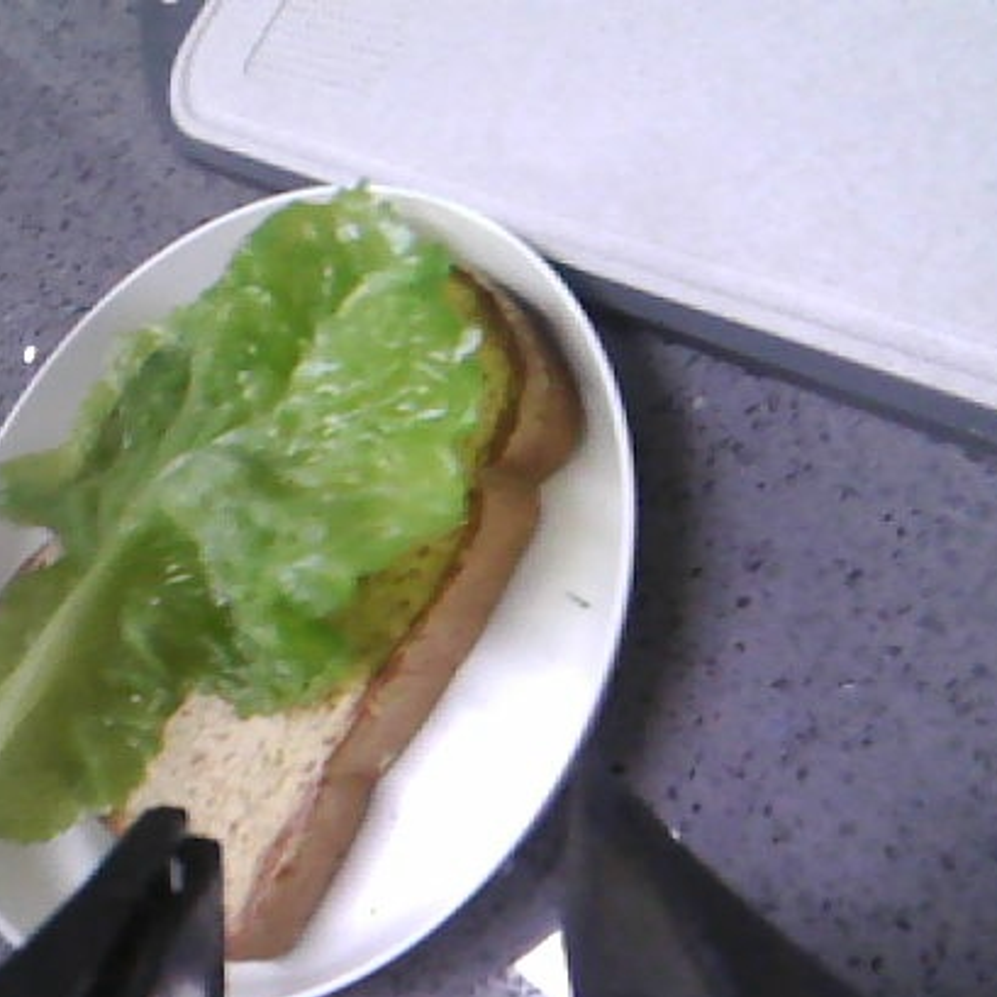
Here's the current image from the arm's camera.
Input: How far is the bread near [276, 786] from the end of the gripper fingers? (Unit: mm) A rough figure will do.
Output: 114 mm
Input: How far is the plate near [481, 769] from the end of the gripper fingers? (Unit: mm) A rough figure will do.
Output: 106 mm
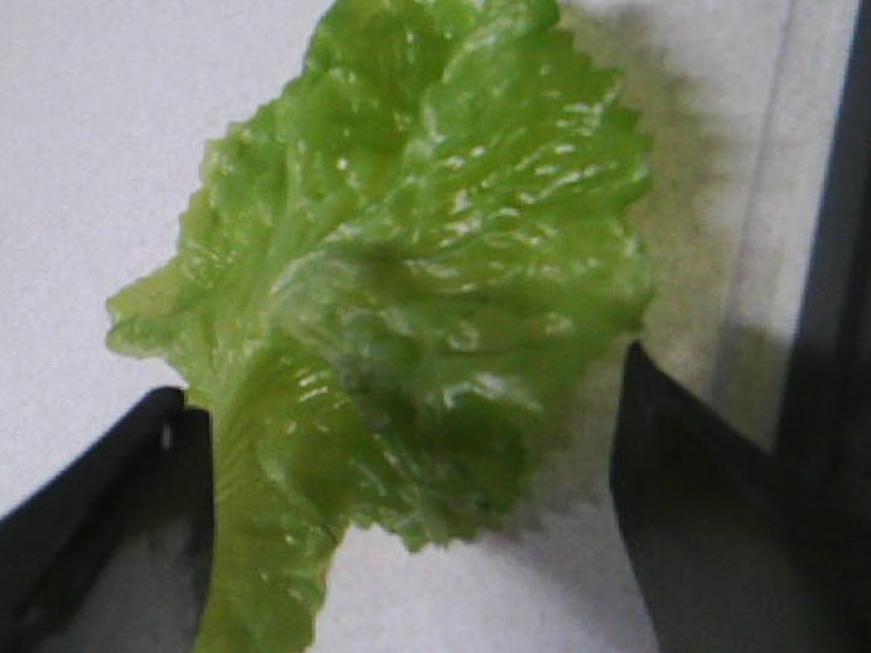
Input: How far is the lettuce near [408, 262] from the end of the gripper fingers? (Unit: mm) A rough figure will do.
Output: 34 mm
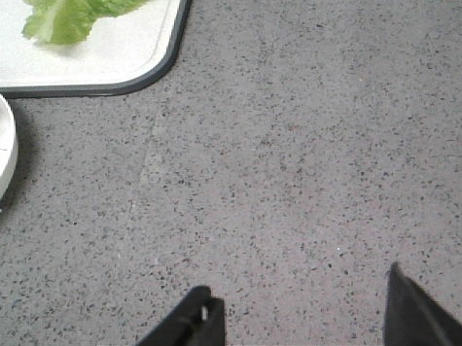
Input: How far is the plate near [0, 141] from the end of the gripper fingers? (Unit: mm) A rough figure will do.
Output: 310 mm
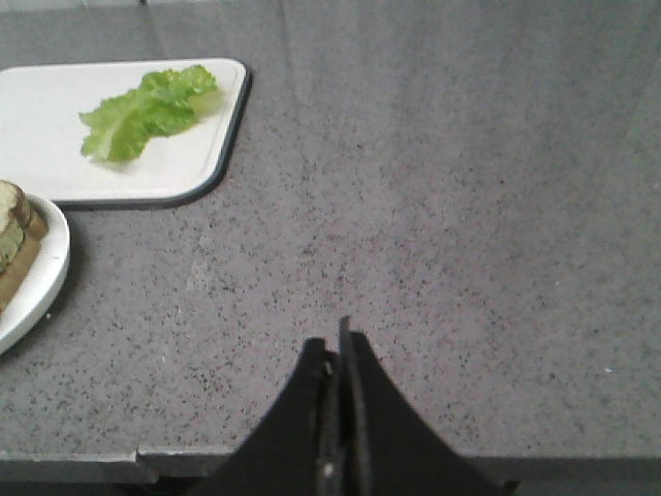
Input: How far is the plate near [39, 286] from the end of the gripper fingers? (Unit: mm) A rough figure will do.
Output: 313 mm
